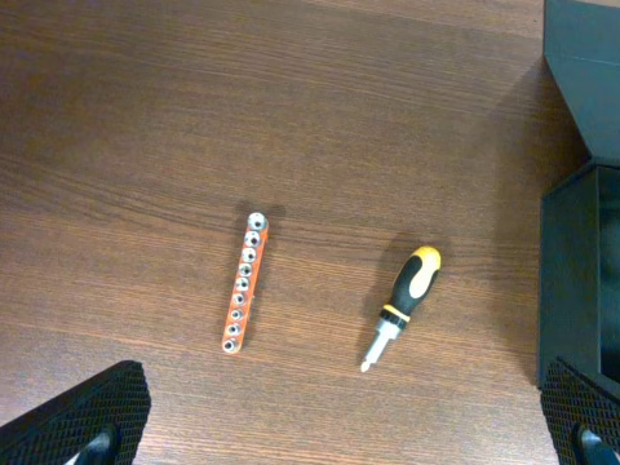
- the camera and the spot at [330, 252] less than 0.67 m apart?
Options: No | Yes
- Yes
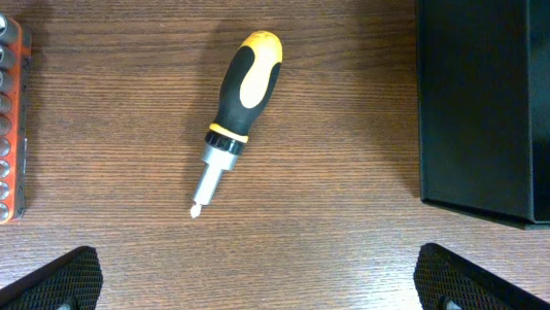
- the camera and the spot at [181, 218] less than 0.5 m apart?
Options: Yes | No
- Yes
